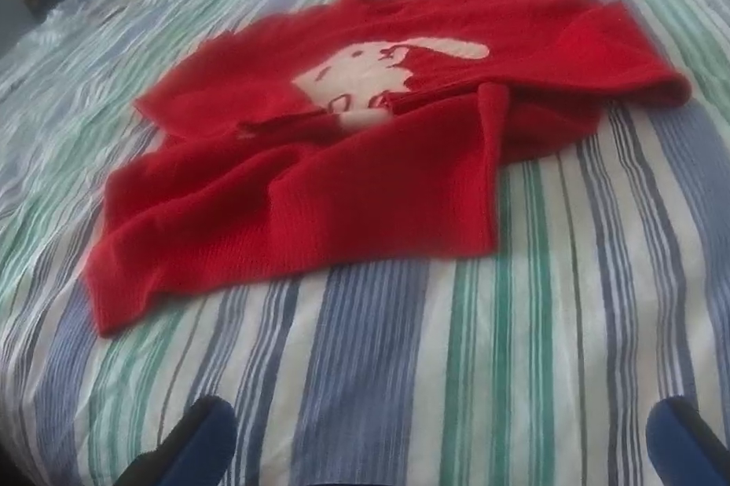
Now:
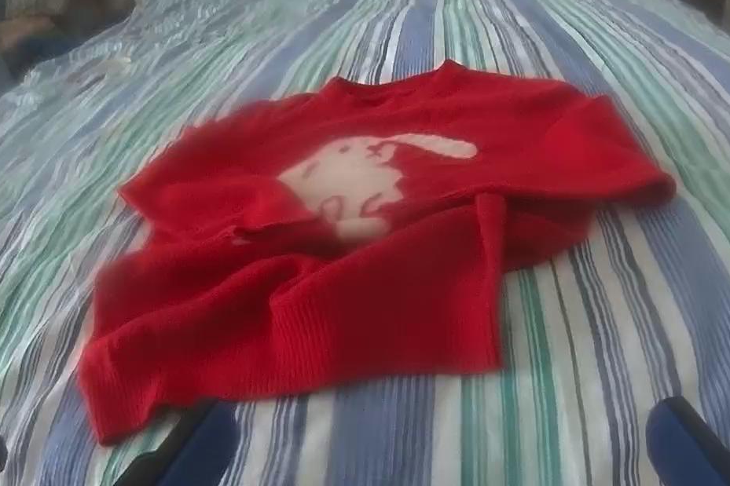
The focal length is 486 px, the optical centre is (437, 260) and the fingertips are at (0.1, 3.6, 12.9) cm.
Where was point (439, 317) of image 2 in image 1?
[435, 200]
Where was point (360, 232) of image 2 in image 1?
[363, 121]
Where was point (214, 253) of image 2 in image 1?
[220, 148]
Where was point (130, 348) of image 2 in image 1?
[133, 242]
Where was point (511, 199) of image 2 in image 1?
[516, 88]
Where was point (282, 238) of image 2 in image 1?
[286, 130]
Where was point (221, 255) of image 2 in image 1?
[226, 150]
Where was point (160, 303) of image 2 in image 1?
[166, 197]
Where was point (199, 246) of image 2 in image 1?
[207, 142]
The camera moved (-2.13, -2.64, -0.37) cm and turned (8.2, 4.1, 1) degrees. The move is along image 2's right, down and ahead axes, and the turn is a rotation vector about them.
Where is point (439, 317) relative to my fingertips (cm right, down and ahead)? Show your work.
Match in image 1: (435, 200)
Lens distortion: small
With the camera's turn undone = (435, 200) rotated by (-8.2, -4.1, -1) degrees = (400, 270)
Shift in y = 270 − 317 = -47 px
Pixels from centre = 270 − 260 = 10 px
Depth = (focal length × move down − pixels from centre × move ahead) / shift = (486 × (-2.64) − 10 × (-0.37)) / (-47) = (-1283.04 − (-3.7)) / (-47) = -1279.34 / (-47) = 27.2 cm
Right of the camera = (x − centre x) × depth / focal length = (439 − 437) × 27.2 / 486 = 0.1 cm
Down from the camera = (y − centre y) × depth / focal length = (317 − 260) × 27.2 / 486 = 3.2 cm
From the fingertips = (right, down, depth) − fingertips = (0.1, 3.2, 27.2) − (0.1, 3.6, 12.9) = (0.0, -0.4, 14.3) cm
Between the fingers? no
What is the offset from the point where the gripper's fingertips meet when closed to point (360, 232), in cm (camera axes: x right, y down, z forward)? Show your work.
Match in image 1: (363, 121)
Lens distortion: too large to triangulate
Estimated depth ≈ 30.8 cm
Right of the camera = (x − centre x) × depth / focal length = (360 − 437) × 30.8 / 486 = -4.9 cm
Down from the camera = (y − centre y) × depth / focal length = (232 − 260) × 30.8 / 486 = -1.8 cm
From the fingertips = (right, down, depth) − fingertips = (-4.9, -1.8, 30.8) − (0.1, 3.6, 12.9) = (-5.0, -5.4, 17.9) cm
Between the fingers? no
